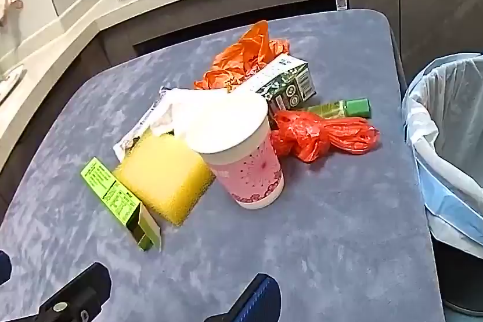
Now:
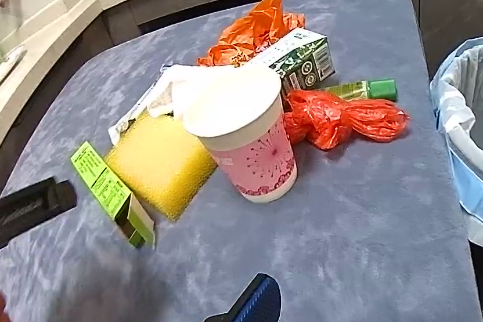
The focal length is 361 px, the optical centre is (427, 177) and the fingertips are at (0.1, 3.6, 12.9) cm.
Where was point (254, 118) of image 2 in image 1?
[246, 137]
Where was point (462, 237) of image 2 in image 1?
[424, 235]
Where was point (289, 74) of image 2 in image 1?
[276, 97]
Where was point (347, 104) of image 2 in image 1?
[325, 122]
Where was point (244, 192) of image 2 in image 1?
[238, 200]
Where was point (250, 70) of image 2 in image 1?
[240, 95]
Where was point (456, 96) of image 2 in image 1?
[421, 111]
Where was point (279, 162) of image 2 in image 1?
[268, 173]
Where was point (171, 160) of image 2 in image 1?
[175, 173]
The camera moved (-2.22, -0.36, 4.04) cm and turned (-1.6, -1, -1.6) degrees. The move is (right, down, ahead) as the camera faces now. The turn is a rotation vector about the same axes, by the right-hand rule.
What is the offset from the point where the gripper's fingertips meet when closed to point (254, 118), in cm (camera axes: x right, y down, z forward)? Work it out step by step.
In image 1: (246, 137)
Lens distortion: too large to triangulate
Estimated depth ~ 19.1 cm
Right of the camera ~ -10.1 cm
Down from the camera ~ -3.4 cm
Offset = (right, down, depth) - fingertips = (-10.1, -3.4, 19.1) - (0.1, 3.6, 12.9) = (-10.2, -7.0, 6.2) cm
Is that point where the fingertips would close? no
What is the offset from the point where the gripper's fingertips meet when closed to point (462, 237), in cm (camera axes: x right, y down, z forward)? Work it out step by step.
In image 1: (424, 235)
Lens distortion: small
With the camera's turn undone = (424, 235) rotated by (1.6, 1, 1.6) degrees = (429, 225)
Parallax in x = 429 - 462 = -33 px
Pixels from centre = 429 - 427 = 2 px
Depth = (focal length * move right - pixels from centre * move ahead) / parallax = (361 * (-2.22) - 2 * 4.04) / (-33) = (-801.42 - 8.08) / (-33) = -809.5 / (-33) = 24.5 cm
Right of the camera = (x - centre x) * depth / focal length = (462 - 427) * 24.5 / 361 = 2.4 cm
Down from the camera = (y - centre y) * depth / focal length = (237 - 177) * 24.5 / 361 = 4.1 cm
Offset = (right, down, depth) - fingertips = (2.4, 4.1, 24.5) - (0.1, 3.6, 12.9) = (2.3, 0.5, 11.6) cm
Is that point where the fingertips would close? no
